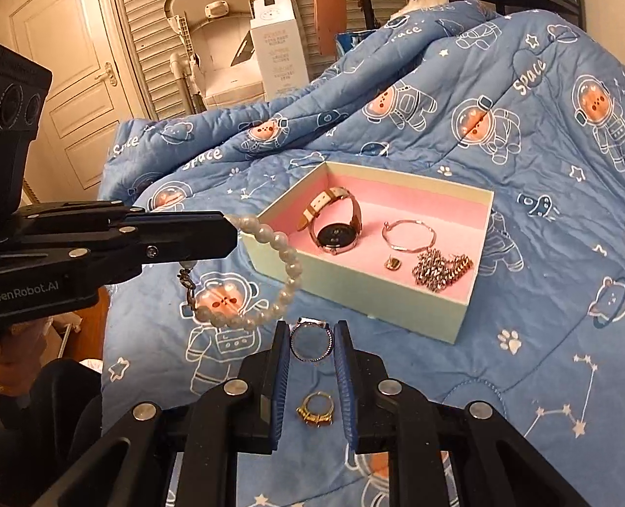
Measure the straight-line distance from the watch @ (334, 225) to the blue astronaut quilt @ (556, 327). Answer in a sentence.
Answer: A straight line from the watch @ (334, 225) to the blue astronaut quilt @ (556, 327) would be 23.9 cm long.
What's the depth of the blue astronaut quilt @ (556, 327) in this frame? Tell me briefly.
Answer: The blue astronaut quilt @ (556, 327) sits 18.1 cm from the camera.
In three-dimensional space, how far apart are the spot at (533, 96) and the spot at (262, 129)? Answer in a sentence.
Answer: distance from the spot at (533, 96) to the spot at (262, 129) is roughly 42.3 cm
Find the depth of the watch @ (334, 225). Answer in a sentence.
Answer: The distance between the lens and the watch @ (334, 225) is 31.5 cm.
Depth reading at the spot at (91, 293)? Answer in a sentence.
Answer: From the viewpoint of this photo, the spot at (91, 293) is 7.8 cm away.
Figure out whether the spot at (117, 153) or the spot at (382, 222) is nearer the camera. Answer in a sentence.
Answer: Out of the spot at (382, 222) and the spot at (117, 153), closest to the camera is the spot at (382, 222).
